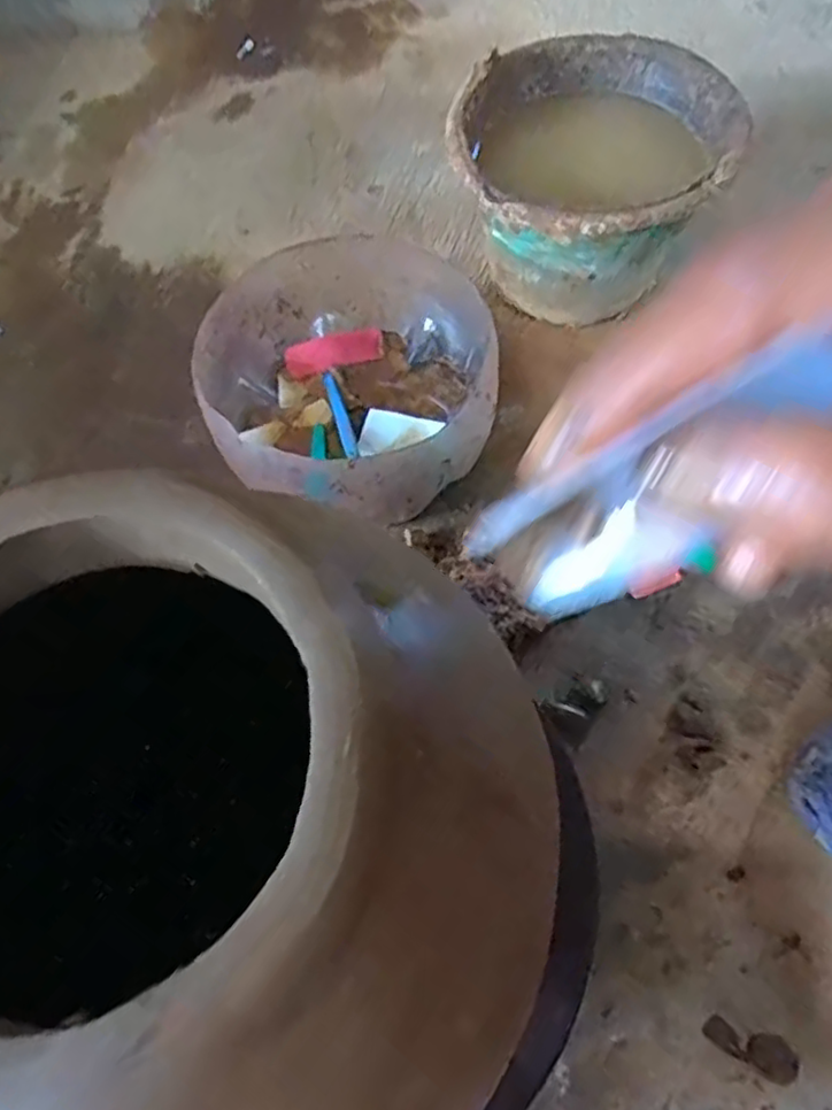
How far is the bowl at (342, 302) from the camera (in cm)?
64.2
